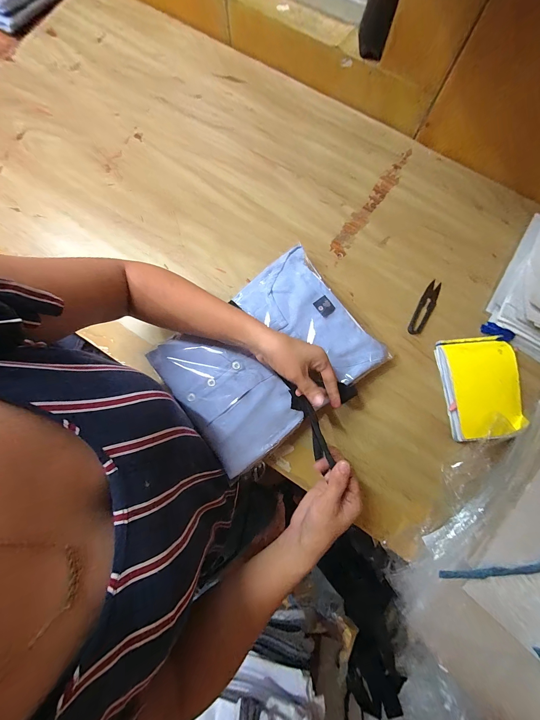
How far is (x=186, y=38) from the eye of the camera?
54.3 centimetres

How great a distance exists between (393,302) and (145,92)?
0.612 m

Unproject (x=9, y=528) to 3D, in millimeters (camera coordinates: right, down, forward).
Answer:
(-132, 85, 135)

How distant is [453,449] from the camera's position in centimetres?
38.5

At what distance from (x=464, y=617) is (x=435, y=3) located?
74.2cm

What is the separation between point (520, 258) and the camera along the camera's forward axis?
0.430 metres

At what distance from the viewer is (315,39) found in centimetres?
45.6

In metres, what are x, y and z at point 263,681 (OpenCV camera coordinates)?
(-0.012, 0.615, 0.512)

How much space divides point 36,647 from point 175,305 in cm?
27.5

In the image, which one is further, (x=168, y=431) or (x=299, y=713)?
(x=299, y=713)

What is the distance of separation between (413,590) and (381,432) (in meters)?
0.193

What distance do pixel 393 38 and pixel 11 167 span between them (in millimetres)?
671

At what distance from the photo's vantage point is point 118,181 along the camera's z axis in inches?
18.77

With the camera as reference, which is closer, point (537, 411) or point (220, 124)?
point (537, 411)

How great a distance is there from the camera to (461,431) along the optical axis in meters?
0.378

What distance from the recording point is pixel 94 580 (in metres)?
0.160

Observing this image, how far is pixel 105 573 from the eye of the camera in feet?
0.540

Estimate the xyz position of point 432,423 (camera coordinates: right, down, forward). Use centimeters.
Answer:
(24.1, 9.5, 39.8)

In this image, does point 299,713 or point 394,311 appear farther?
point 299,713

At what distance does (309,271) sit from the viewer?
38.9 cm

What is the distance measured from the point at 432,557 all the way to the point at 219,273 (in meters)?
0.495

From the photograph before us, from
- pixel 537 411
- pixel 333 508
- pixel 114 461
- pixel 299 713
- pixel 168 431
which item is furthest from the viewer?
pixel 299 713

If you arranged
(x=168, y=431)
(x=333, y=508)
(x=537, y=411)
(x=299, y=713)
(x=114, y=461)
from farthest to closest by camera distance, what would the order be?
(x=299, y=713) > (x=537, y=411) > (x=333, y=508) > (x=168, y=431) > (x=114, y=461)
